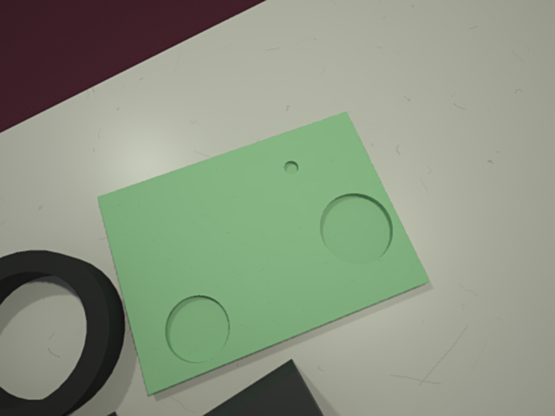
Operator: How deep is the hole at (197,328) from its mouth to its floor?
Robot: around 0.005 m
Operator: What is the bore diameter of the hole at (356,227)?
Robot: around 0.050 m
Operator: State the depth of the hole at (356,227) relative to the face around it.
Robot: around 0.005 m
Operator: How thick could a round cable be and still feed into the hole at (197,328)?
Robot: around 0.041 m
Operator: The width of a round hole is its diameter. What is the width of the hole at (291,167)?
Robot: around 0.010 m
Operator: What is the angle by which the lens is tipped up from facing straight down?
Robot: around 16 deg
